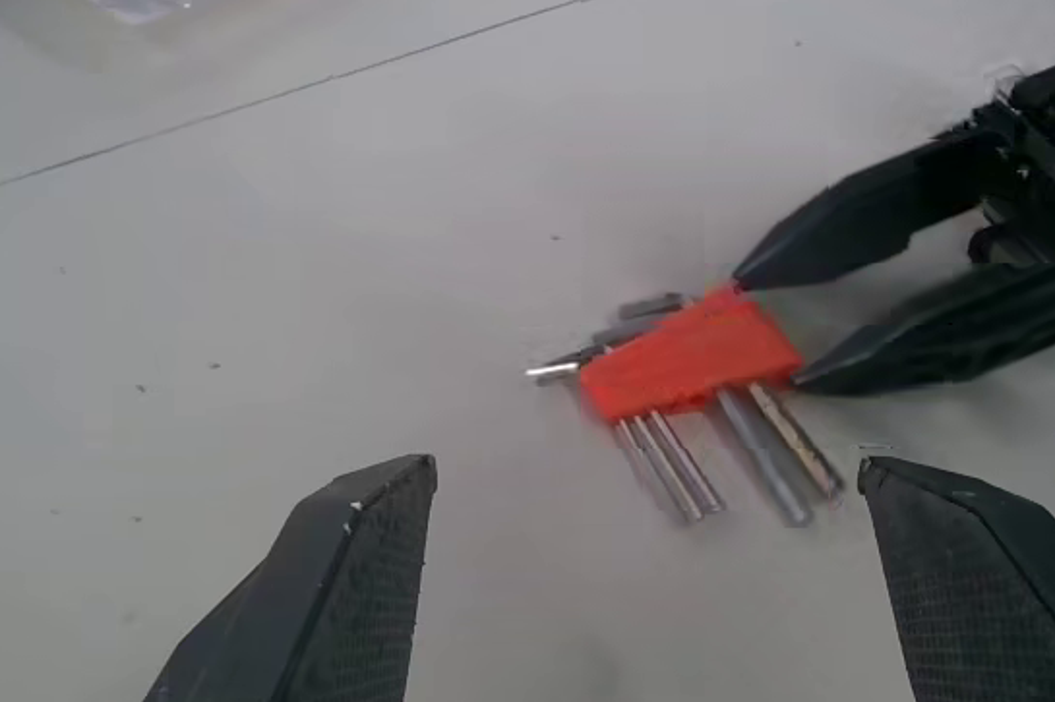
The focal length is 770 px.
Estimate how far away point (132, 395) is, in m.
0.17
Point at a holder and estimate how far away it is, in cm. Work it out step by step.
Location: (692, 360)
Edges: (579, 386), (778, 329)
Size in pixels = sqrt((778 - 579)^2 + (386 - 329)^2) = 207 px
Real size ≈ 5.0 cm
Depth = focal length * real size / size in pixels = 770 * 5.0 / 207 = 18.6 cm
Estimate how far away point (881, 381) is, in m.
0.17
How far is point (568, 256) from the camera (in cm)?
21.1
